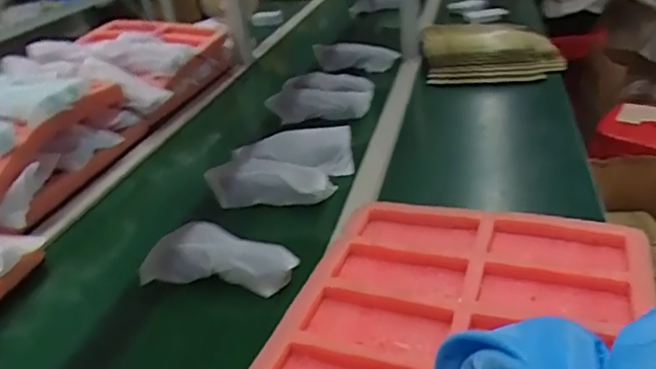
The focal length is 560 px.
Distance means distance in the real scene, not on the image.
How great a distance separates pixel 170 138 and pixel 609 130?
3.846 ft

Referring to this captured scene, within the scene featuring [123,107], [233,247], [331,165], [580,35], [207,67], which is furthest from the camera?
[580,35]

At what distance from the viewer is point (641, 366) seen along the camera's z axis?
31.7 cm

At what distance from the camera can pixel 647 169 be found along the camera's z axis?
133.4cm

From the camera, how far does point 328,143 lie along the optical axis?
874 mm

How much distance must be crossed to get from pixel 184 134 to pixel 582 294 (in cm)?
88.1

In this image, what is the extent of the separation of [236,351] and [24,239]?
30.7 cm

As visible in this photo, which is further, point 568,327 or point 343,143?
point 343,143

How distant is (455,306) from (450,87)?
2.315 ft

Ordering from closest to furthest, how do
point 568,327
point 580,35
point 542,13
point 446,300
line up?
point 568,327 < point 446,300 < point 542,13 < point 580,35

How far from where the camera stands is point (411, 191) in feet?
4.91

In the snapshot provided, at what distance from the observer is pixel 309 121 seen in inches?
41.13

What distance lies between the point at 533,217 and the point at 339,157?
0.33 meters

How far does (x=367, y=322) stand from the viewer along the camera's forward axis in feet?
1.82

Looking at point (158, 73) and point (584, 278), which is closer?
point (584, 278)

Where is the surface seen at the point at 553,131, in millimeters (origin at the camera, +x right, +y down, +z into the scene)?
(390, -92, 969)

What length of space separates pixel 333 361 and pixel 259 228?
1.136 ft

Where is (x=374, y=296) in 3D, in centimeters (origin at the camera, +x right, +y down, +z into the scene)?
(4.8, 11.5, 57.2)

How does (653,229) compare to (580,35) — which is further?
(580,35)

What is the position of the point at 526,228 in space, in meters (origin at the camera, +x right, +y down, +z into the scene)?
(0.229, 0.050, 0.645)

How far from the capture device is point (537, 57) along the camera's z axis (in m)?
1.26

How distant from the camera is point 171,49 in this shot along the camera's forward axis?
1.12m

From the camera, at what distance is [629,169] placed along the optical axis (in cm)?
132.1
